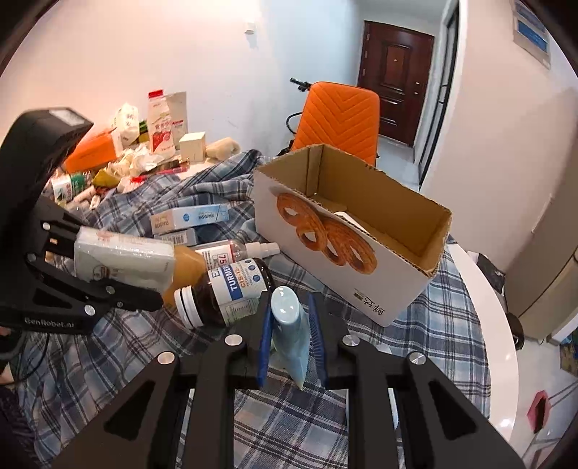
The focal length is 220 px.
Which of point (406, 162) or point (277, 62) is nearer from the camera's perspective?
point (277, 62)

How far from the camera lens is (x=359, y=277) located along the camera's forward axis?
7.72 inches

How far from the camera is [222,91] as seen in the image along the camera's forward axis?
102.7 cm

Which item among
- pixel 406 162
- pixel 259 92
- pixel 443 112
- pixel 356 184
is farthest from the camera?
pixel 406 162

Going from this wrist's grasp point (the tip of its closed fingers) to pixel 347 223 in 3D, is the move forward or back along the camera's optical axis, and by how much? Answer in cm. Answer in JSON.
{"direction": "forward", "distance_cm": 4.7}

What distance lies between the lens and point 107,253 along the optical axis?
0.10 metres

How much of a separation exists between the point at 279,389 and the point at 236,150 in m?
0.47

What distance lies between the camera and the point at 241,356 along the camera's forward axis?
0.223 feet

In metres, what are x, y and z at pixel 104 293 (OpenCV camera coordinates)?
(-0.114, 0.033, 0.100)

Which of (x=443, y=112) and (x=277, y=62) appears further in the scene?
(x=443, y=112)

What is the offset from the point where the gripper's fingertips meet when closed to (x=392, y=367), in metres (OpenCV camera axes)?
(0.034, 0.006, -0.070)

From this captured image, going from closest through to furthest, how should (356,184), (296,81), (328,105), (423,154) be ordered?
(356,184) → (328,105) → (296,81) → (423,154)

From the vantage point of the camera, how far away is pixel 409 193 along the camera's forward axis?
0.24 m

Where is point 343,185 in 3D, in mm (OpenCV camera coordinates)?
(80, -82, 313)

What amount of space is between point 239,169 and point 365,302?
0.33 metres

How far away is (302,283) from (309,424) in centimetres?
14.8

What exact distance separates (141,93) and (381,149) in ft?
10.01

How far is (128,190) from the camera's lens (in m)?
0.34

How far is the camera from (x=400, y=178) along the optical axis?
219.9cm

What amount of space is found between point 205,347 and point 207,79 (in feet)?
4.10

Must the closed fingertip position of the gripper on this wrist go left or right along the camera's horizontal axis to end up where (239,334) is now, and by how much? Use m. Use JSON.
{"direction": "left", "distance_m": 0.019}

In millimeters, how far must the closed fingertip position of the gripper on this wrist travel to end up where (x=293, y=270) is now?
119

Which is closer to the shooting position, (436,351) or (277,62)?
(436,351)

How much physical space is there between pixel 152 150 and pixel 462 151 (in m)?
1.50

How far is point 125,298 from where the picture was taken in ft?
0.38

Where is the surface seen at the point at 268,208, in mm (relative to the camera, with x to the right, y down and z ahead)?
(-22, -36, 245)

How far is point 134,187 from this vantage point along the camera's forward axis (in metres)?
0.36
